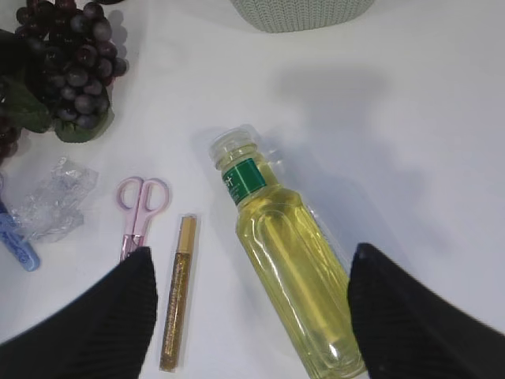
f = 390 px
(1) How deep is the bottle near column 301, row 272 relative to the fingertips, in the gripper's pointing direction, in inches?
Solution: 5.0 inches.
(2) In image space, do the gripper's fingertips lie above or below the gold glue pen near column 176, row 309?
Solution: Above.
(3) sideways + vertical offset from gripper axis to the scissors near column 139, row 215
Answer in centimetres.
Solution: 10.1 centimetres to the left, then 11.2 centimetres down.
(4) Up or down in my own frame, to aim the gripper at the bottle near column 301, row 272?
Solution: Down.
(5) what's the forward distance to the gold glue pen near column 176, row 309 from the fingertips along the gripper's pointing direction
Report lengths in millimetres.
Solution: 158 millimetres.
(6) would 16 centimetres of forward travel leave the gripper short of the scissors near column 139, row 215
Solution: Yes.
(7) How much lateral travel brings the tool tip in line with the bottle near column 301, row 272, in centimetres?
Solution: 3.9 centimetres to the right.
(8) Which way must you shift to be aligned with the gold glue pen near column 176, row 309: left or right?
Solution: Left.
